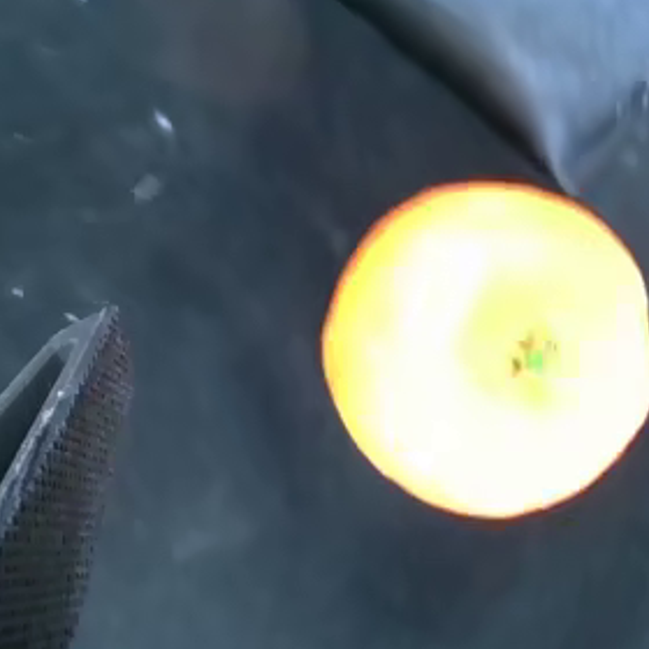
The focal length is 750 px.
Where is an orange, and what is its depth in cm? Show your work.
Location: (487, 362)
Endpoints: (468, 183), (505, 515)
Size in pixels = √((505 − 468)² + (515 − 183)²) = 334 px
Physical size ≈ 7.0 cm
Distance = focal length × physical size ÷ size in pixels = 750 × 7.0 ÷ 334 = 15.7 cm
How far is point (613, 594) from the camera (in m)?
0.213
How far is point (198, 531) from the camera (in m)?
0.187
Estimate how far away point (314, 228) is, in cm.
18.9
